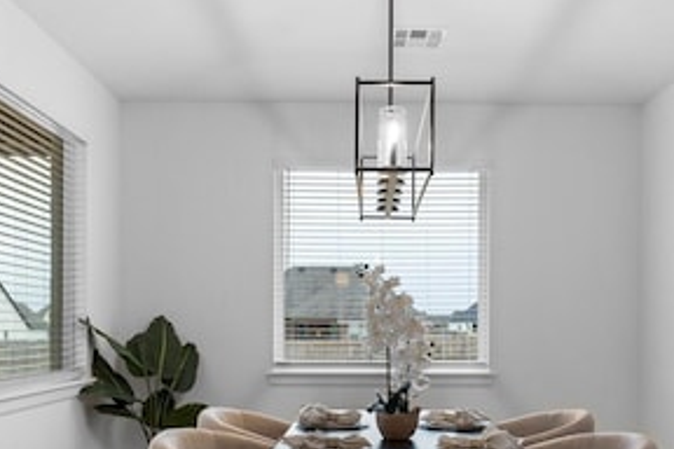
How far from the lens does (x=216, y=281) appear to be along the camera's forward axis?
5733mm

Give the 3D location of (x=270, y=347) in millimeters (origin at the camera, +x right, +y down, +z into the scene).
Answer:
(-440, 825, 5687)

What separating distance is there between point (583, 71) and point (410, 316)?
104 inches

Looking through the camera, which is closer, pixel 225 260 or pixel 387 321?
pixel 387 321

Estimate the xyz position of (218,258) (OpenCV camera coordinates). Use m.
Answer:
(-0.78, 0.24, 5.75)

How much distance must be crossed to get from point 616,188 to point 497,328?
1238 mm

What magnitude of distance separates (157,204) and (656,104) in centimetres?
329

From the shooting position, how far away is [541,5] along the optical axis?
405cm

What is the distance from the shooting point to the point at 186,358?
542 cm

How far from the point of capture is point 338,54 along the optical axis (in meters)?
4.82

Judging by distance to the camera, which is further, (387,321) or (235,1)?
(235,1)

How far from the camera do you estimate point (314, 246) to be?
5.86m

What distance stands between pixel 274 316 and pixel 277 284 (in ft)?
0.72

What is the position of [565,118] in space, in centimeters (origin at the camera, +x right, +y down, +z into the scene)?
(154, -70, 583)

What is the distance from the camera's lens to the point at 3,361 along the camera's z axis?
159 inches

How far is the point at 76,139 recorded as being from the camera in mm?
5019

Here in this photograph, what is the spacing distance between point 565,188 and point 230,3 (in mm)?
2723

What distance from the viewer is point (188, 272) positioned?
5740mm

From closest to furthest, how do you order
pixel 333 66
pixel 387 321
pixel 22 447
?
pixel 387 321 → pixel 22 447 → pixel 333 66

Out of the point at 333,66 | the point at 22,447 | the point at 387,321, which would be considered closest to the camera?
the point at 387,321

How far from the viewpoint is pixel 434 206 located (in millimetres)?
5894

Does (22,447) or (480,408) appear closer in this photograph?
(22,447)

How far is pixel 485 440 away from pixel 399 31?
7.82 feet
